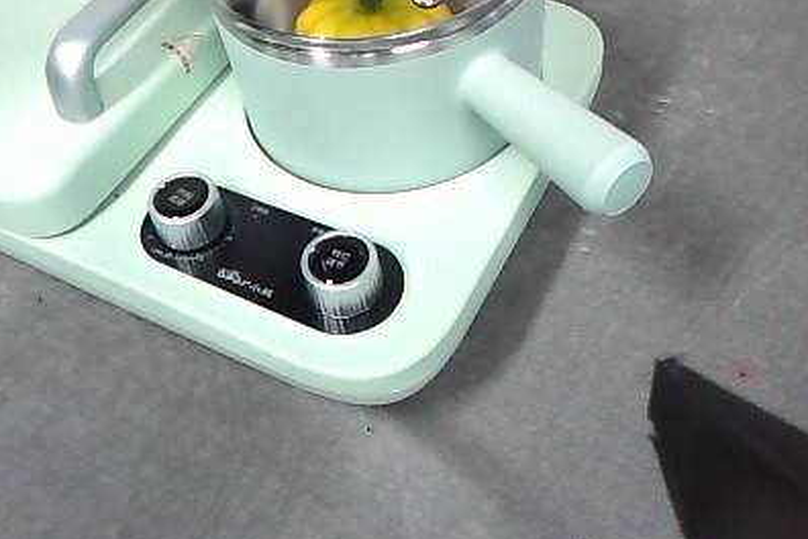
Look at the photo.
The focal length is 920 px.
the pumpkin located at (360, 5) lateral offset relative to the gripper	right 2.5 centimeters
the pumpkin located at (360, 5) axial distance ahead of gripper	33.2 centimeters
